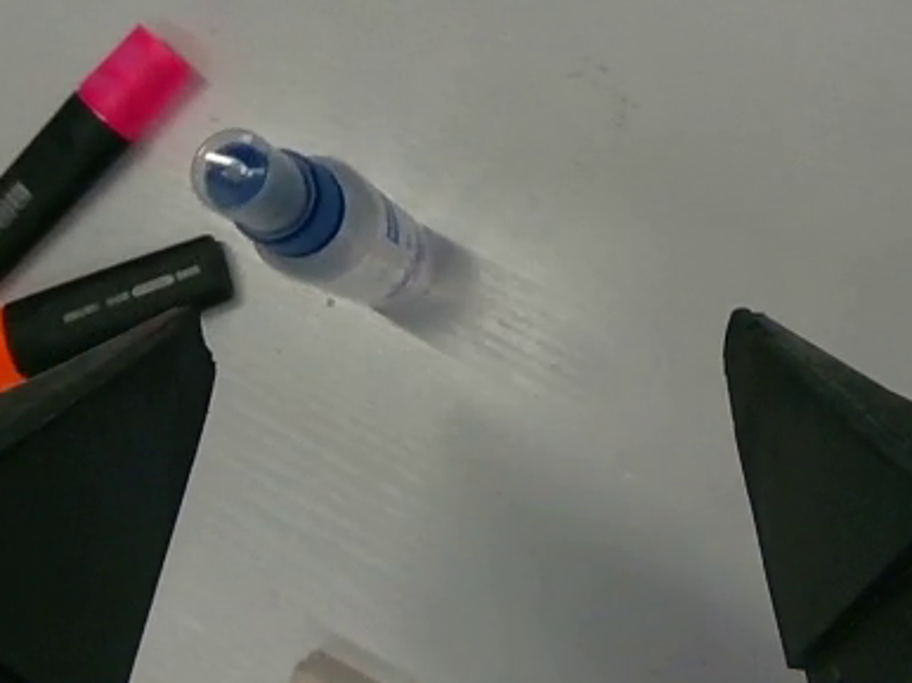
Could you tell me how far to the left or right the highlighter @ (140, 81) is from the fingers in metres? Reply in plain English. -> The left/right gap between the gripper fingers and the highlighter @ (140, 81) measures 0.117 meters left.
how much further forward from the gripper tips to the highlighter @ (140, 81)
Report lengths in metres. Reply in plain English. -> Measured along the approach axis, the fingertips are short of the highlighter @ (140, 81) by 0.154 meters.
